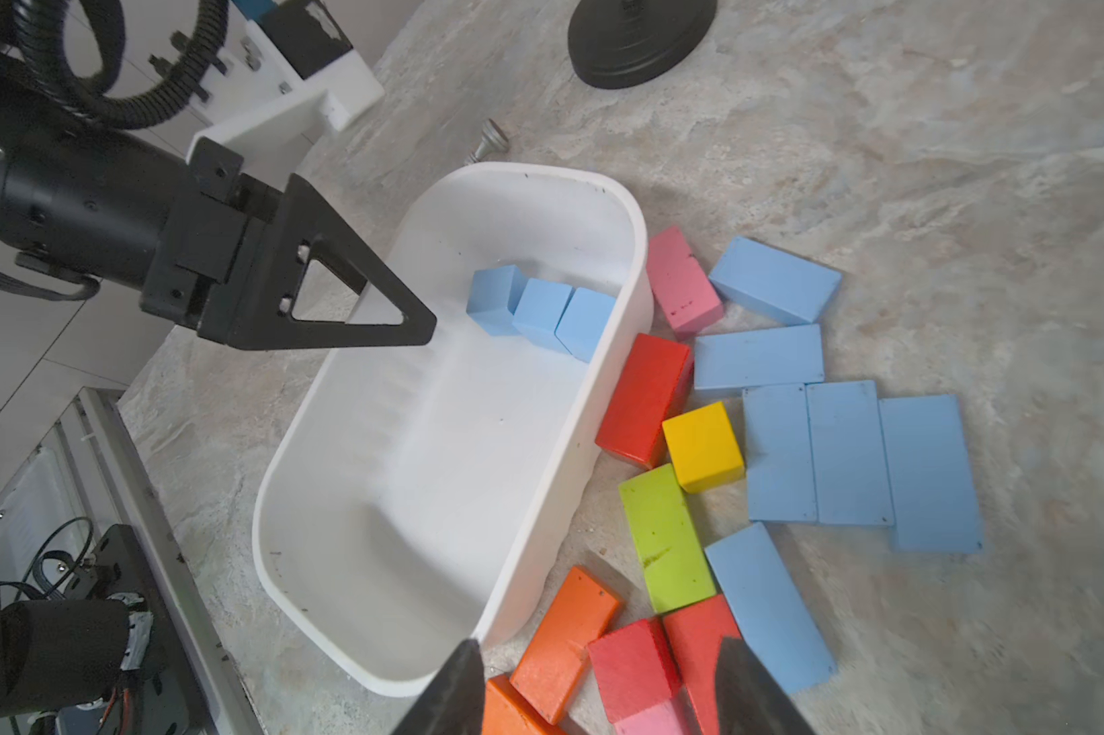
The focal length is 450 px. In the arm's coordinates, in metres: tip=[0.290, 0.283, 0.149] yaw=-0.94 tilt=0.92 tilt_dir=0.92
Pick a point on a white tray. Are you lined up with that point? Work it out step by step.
White tray: pixel (429, 503)
Spot straight below the gripper: (698, 634)
Offset right in the image ≈ -0.168 m
Offset up in the image ≈ 0.065 m
Image right, in the arm's axes = (cos(yaw), sin(yaw)) = (cos(-0.94), sin(-0.94)) = (0.590, -0.808)
Image up, in the arm's axes = (-sin(yaw), cos(yaw)) = (0.808, 0.590)
Move = offset right * image right + offset up * image up = -0.168 * (0.590, -0.808) + 0.065 * (0.808, 0.590) = (-0.047, 0.174) m
Target = tip + move = (0.290, 0.283) + (-0.047, 0.174) = (0.243, 0.457) m
Distance to move = sqrt((-0.047)^2 + 0.174^2) = 0.180 m
Lined up (within 0.02 m)? 0.180 >= 0.02, so no
